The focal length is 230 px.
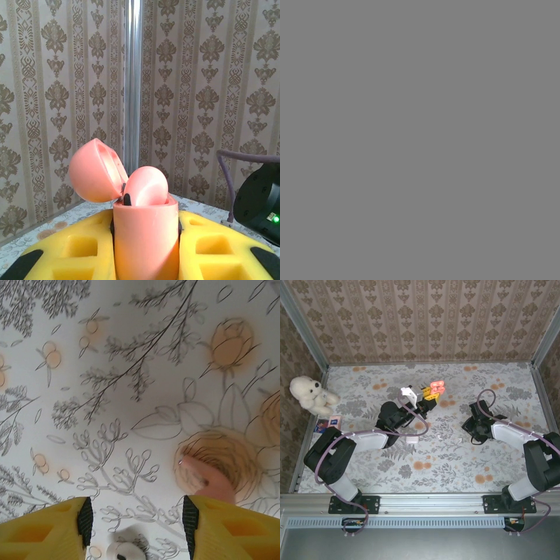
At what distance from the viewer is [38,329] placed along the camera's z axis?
12.7 centimetres

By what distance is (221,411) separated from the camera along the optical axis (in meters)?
0.102

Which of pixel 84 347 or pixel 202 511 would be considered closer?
pixel 202 511

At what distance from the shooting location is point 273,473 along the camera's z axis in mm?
99

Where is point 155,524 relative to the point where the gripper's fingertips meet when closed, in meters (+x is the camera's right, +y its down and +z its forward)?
(0.009, 0.022, 0.032)

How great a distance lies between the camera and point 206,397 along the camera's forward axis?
10.3 cm

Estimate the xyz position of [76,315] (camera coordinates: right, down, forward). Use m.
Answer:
(-0.033, -0.055, 0.117)

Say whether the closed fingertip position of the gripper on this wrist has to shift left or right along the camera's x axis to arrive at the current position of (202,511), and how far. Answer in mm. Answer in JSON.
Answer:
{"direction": "right", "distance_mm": 21}

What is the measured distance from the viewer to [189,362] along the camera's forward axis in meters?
0.102

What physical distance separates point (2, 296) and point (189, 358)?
11.8cm

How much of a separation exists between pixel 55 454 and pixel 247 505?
111 millimetres

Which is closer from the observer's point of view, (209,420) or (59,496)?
(209,420)

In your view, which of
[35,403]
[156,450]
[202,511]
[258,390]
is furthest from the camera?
[35,403]

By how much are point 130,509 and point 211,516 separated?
0.223 feet

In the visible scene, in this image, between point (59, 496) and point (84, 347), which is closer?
point (84, 347)

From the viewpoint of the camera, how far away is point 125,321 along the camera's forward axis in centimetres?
10.9

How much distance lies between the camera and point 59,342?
12.4 centimetres

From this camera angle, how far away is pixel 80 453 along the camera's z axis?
0.134 metres

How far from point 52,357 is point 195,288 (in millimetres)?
82

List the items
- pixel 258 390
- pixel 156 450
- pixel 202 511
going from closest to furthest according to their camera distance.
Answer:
pixel 202 511 → pixel 258 390 → pixel 156 450

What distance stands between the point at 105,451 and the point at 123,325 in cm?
6.7

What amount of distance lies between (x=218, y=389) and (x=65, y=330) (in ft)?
0.280

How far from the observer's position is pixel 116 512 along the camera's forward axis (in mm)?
133

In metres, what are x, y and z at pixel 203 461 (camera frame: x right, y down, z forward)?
(0.030, 0.020, 0.109)

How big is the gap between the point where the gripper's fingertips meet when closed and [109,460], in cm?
4.1

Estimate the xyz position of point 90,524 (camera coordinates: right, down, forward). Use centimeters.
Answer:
(-2.0, 4.3, 9.2)

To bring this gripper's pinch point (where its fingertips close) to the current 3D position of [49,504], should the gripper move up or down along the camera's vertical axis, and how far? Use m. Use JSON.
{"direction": "down", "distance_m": 0.022}
